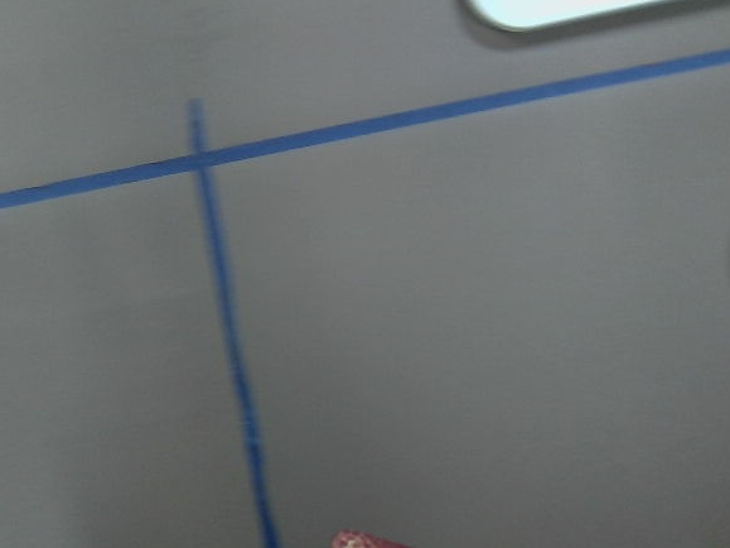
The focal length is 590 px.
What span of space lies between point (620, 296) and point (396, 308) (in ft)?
0.485

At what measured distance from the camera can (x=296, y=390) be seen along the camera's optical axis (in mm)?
369

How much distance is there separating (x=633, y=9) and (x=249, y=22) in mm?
255

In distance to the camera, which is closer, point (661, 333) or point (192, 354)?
point (192, 354)

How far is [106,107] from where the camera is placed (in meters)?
0.367

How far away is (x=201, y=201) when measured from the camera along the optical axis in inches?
14.56

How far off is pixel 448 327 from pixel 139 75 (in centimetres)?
25.4

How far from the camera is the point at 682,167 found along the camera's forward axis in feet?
1.295

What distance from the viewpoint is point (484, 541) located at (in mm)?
373

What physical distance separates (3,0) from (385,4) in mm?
242

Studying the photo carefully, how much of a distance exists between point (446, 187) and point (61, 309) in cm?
25.5

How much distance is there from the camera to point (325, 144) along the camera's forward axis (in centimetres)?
37.8

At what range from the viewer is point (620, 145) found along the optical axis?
0.392m

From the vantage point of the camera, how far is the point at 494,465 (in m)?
0.376

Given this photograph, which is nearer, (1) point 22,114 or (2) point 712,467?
(1) point 22,114

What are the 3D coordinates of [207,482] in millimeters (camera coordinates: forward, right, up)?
(362, -98, -130)

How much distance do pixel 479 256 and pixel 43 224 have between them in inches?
10.88

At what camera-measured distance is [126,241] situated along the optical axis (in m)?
0.365

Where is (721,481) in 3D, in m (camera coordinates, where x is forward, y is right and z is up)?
(0.387, 0.234, -0.136)

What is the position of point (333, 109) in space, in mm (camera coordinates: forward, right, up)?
(379, -20, 106)

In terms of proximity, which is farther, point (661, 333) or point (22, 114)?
point (661, 333)
